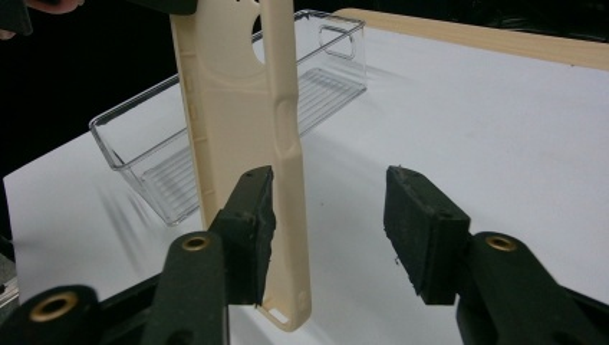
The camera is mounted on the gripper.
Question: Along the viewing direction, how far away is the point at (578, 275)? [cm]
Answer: Looks like 17.4cm.

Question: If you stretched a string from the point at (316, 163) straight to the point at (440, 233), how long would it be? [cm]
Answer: About 21.6cm, straight-line.

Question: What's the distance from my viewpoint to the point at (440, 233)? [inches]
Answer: It's about 2.6in away.

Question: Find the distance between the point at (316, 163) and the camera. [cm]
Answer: Its depth is about 28.2cm.

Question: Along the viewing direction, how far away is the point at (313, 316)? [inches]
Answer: Maybe 7.4in.

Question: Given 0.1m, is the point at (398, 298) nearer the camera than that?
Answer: No.

